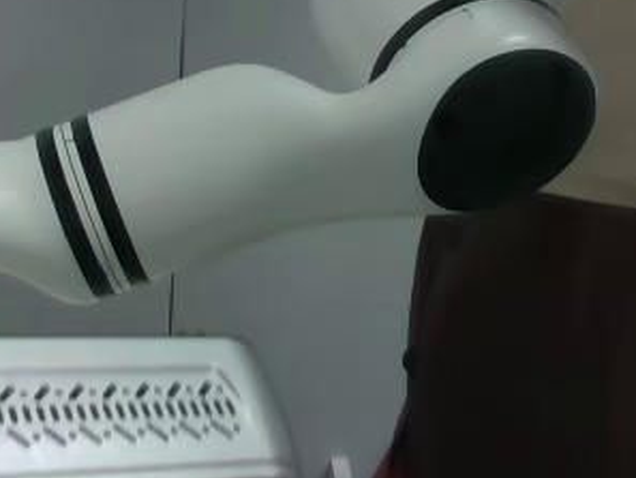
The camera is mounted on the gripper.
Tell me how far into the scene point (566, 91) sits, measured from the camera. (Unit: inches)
Its depth is about 18.0 inches.
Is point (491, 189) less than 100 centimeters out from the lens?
Yes
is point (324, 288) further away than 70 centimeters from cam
Yes
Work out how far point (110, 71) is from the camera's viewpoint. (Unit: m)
About 1.311 meters from the camera.
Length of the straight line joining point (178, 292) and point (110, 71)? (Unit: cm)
Looks like 36.3 centimeters.
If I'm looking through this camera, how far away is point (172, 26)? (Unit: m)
Depth: 1.315 meters.
